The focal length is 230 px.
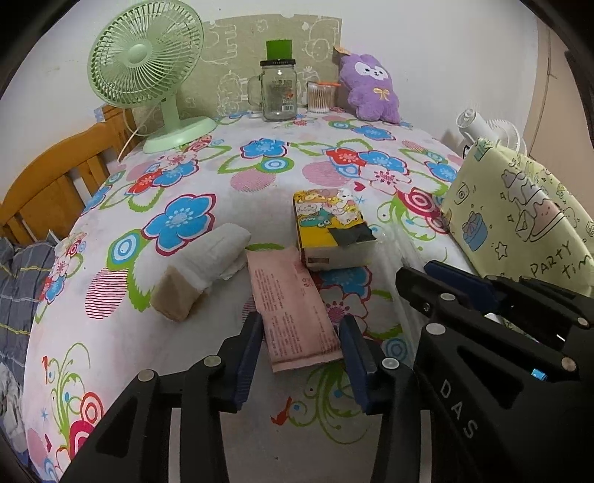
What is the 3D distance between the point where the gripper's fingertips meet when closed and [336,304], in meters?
0.030

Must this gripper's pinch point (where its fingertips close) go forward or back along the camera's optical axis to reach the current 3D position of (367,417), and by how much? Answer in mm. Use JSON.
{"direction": "back", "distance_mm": 31}

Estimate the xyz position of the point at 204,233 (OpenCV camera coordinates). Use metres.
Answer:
(-0.085, -0.024, 0.192)

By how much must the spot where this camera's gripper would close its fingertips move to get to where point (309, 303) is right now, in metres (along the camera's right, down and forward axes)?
(0.006, -0.009, 0.004)

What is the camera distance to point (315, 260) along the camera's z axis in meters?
0.149

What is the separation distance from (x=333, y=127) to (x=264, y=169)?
219 mm

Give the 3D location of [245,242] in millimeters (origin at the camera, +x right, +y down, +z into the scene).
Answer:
(-40, -13, 167)

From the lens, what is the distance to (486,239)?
0.461 ft

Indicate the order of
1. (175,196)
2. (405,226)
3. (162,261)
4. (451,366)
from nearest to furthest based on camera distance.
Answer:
(451,366)
(162,261)
(405,226)
(175,196)

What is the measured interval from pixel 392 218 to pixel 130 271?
249 millimetres

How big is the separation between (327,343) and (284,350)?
0.079ft

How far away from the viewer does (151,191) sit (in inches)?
9.77

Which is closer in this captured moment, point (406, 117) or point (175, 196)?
point (175, 196)

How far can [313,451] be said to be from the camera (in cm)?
8.8

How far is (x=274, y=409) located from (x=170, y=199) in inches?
9.48

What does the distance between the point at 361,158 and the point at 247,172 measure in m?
0.158

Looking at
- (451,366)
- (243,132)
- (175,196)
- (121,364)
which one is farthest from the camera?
(243,132)

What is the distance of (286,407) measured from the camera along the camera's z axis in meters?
0.105

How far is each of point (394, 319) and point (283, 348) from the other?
0.075 m

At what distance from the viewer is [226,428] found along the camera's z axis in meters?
0.095

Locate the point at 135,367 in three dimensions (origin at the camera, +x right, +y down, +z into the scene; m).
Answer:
(-0.110, 0.072, 0.112)

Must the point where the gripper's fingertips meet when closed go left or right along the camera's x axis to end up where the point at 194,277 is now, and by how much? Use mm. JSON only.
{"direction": "left", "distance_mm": 66}

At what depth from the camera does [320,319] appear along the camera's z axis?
0.418 ft

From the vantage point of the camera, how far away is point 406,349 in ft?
0.408

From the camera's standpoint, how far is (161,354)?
0.121 m

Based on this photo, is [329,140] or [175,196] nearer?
[175,196]

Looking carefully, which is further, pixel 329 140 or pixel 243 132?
pixel 243 132
